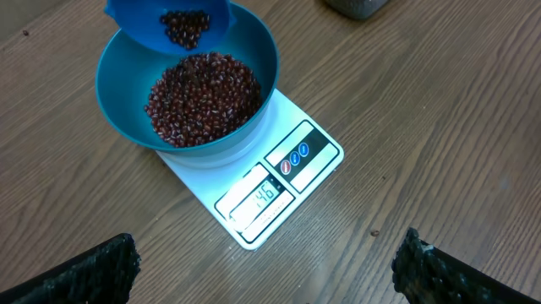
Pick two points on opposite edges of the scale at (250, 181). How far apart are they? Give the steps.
Physical size ~ 15.2 cm
Edge pixels: (203, 204), (300, 108)
Apparent size = sqrt((300 - 203)**2 + (204 - 108)**2) = 136 px
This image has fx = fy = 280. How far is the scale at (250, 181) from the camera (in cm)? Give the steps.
Distance from the camera = focal length * physical size / apparent size = 280 * 15.2 / 136 = 31.3 cm
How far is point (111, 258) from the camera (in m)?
0.08
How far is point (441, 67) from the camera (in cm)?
36.1
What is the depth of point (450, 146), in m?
0.32
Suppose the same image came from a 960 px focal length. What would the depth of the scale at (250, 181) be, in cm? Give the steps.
Distance from the camera = focal length * physical size / apparent size = 960 * 15.2 / 136 = 107.3 cm
